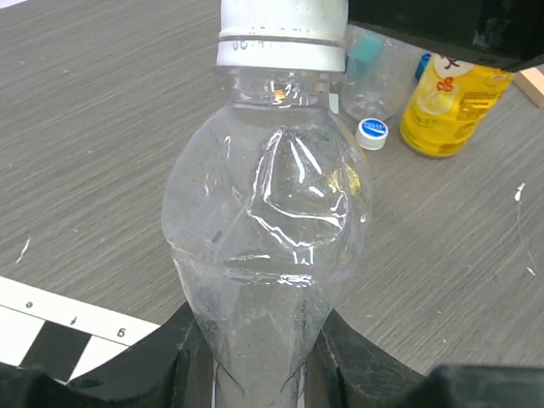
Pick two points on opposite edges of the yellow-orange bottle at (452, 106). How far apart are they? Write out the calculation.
Actual size ≈ 6.5 cm
Endpoints: (416, 88), (480, 120)
Size in the image = √((480 − 416)² + (120 − 88)²) = 72 px
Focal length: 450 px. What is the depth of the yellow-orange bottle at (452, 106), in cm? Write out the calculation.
Depth = focal length × actual size / size in the image = 450 × 6.5 / 72 = 40.6 cm
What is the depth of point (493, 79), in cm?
36.2
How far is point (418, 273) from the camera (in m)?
0.368
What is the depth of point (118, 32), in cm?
51.3
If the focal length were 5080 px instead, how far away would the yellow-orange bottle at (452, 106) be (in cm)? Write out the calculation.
Depth = focal length × actual size / size in the image = 5080 × 6.5 / 72 = 458.6 cm
